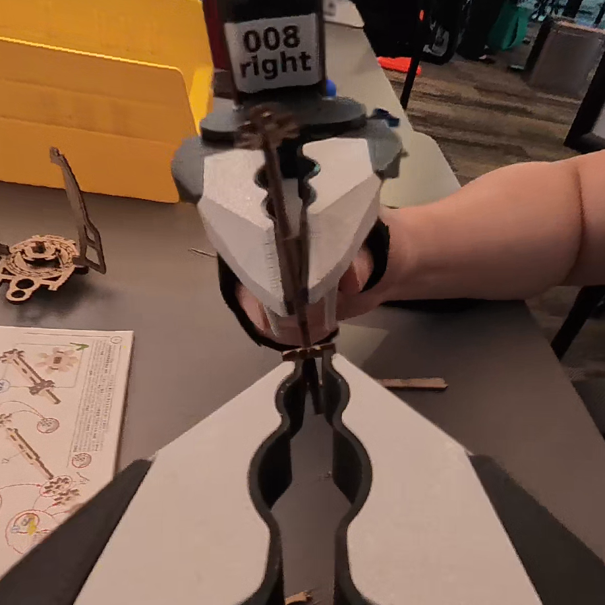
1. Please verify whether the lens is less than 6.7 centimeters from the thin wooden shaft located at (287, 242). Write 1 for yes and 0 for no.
0
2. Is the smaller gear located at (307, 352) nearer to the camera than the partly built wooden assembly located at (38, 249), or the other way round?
smaller gear
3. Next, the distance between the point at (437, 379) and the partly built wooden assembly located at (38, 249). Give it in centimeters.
26.1
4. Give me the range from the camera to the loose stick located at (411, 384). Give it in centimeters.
32.5
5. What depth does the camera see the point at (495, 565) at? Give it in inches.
2.7
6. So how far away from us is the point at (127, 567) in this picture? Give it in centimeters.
7.0
